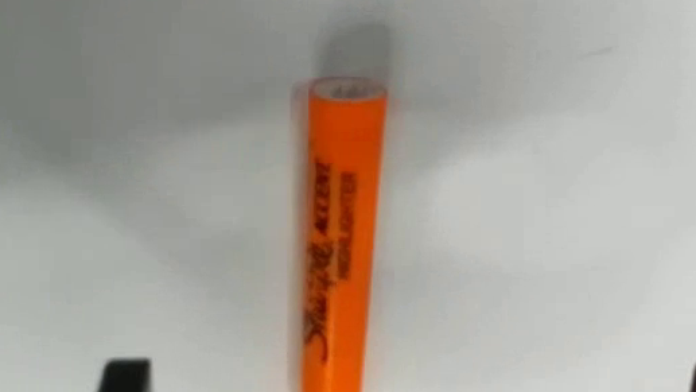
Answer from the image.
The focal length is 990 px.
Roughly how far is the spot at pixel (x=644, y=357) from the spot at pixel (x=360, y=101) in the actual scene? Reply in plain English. Looks like 4.7 in.
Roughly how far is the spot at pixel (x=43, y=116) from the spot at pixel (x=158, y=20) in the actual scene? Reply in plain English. Looks like 1.4 in.
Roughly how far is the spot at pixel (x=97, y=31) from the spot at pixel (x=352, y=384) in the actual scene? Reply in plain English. Looks like 4.6 in.
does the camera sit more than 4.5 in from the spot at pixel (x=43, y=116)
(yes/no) yes
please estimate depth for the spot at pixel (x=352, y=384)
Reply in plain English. I'd estimate 10.8 in.
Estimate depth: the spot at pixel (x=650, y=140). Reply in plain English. Maybe 10.3 in.
